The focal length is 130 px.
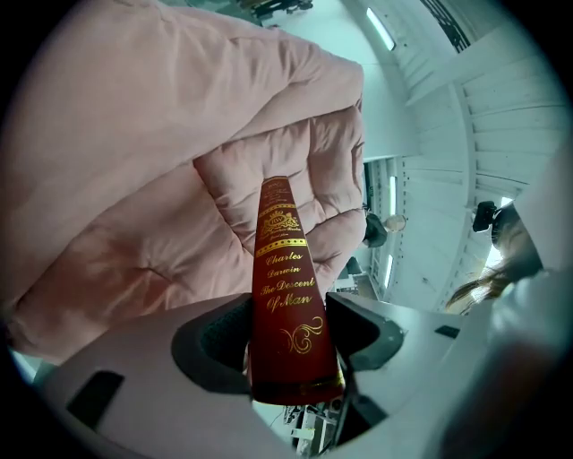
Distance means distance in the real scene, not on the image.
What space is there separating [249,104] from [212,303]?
20.0 cm

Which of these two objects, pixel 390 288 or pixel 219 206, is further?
pixel 390 288

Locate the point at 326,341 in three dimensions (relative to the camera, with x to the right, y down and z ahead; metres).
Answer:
(0.022, 0.066, 0.062)

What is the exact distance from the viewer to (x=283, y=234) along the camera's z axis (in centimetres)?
10.4

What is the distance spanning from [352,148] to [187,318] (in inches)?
17.36

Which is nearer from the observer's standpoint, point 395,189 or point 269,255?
point 269,255

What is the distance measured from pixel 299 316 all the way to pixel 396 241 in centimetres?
399.2

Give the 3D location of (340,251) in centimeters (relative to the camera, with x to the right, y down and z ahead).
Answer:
(17.5, 8.5, 42.9)

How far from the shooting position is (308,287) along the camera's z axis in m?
0.082

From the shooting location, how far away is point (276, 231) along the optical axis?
0.105 metres

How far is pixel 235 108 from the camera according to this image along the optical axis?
0.113m

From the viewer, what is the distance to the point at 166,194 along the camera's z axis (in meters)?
0.144

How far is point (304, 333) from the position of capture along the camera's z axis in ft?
0.205

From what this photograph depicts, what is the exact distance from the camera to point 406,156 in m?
2.145

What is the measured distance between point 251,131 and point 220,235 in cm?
21.3

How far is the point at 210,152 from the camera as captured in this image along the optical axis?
20.4 centimetres

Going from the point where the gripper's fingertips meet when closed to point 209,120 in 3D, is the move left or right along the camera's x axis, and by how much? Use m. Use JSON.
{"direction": "left", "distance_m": 0.081}

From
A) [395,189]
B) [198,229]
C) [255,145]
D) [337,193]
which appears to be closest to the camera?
[198,229]

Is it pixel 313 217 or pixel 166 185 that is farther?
pixel 313 217

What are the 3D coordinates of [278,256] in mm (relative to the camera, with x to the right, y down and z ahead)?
(-7, 22, 95)

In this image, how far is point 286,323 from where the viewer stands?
6.6cm

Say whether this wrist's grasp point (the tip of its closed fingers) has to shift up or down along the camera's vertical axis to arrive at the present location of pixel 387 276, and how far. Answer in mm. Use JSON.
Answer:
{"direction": "down", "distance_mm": 1412}

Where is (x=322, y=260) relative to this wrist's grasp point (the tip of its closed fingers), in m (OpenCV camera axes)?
(0.102, 0.056, 0.305)

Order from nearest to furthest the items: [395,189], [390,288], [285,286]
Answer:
[285,286] → [395,189] → [390,288]

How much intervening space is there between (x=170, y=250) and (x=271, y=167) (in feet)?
0.820

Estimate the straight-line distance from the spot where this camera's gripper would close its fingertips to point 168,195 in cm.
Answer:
19.7

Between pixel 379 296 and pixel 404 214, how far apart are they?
2.845 meters
